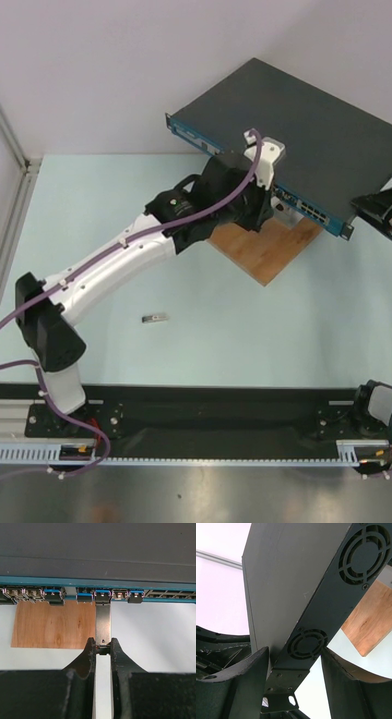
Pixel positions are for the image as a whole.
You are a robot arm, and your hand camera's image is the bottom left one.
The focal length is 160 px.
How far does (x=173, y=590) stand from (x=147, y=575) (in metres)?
0.026

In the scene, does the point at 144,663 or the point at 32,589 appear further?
the point at 144,663

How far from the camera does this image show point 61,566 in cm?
12.4

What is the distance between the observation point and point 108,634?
0.444ft

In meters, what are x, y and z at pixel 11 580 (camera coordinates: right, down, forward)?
(-0.064, -0.030, 0.120)

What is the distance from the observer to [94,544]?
129 millimetres

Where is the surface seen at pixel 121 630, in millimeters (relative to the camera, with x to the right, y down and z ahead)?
(66, 26, 437)

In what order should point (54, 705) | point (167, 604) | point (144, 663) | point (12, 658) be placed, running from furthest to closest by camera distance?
point (167, 604) → point (144, 663) → point (12, 658) → point (54, 705)

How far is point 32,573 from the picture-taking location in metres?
0.121

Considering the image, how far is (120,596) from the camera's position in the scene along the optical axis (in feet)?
0.444

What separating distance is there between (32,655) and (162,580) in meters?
0.366

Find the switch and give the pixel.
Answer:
[105, 547]

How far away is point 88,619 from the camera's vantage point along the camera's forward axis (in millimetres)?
426

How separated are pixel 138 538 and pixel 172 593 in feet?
0.194

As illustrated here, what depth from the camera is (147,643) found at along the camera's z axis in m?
0.437

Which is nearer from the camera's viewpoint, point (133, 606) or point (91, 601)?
point (91, 601)

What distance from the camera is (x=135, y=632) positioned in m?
0.440

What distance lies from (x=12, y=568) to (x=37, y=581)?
0.069ft
